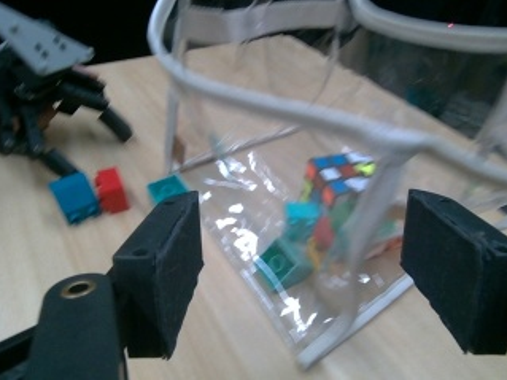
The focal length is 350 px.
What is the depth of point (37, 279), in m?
0.277
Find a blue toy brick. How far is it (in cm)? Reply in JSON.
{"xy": [70, 188], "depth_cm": 31.2}
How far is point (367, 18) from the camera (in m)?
0.242
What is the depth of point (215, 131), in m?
0.444
